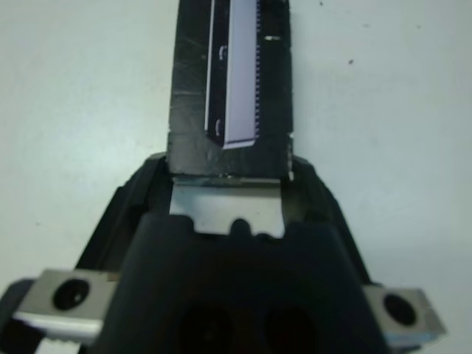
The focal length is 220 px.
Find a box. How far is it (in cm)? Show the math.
Location: (230, 127)
Endpoints: (171, 89), (291, 89)
Apparent size = 291 - 171 = 120 px
True size ≈ 5.5 cm
Depth = focal length × true size / apparent size = 220 × 5.5 / 120 = 10.1 cm
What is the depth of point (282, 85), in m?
0.098
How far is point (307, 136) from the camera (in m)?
0.123
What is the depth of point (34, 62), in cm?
13.1
